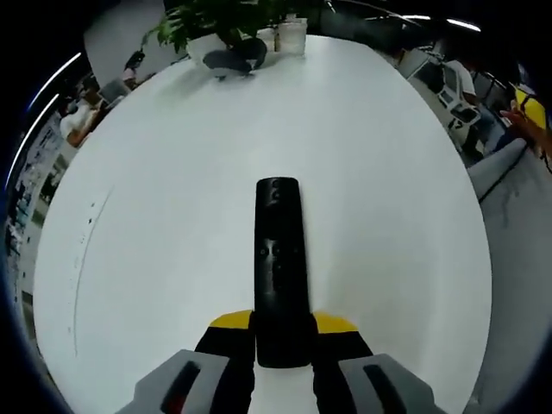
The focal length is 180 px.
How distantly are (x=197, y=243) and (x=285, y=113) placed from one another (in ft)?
0.667

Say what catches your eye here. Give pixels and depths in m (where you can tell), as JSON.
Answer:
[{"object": "white table", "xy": [172, 224], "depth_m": 0.159}, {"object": "potted plant", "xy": [228, 26]}, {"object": "remote", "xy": [279, 259], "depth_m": 0.128}]

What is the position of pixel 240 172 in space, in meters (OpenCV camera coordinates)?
(-0.047, -0.051, 0.182)

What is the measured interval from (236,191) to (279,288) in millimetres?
101

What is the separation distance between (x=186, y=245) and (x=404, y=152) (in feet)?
0.914

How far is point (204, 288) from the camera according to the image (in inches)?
5.31

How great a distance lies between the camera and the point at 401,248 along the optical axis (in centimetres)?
14.4

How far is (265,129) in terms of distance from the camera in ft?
0.687

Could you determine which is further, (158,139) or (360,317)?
(158,139)

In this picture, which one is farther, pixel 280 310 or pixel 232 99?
pixel 232 99

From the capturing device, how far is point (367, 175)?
0.177 metres

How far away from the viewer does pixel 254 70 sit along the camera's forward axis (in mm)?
318

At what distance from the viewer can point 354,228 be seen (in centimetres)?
15.4

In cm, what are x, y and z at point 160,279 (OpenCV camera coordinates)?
(-11.7, 5.5, 13.7)

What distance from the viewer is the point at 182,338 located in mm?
115

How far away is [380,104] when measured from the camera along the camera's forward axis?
0.247 meters

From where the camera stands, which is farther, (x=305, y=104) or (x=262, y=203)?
(x=305, y=104)

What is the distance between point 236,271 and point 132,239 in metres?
0.137
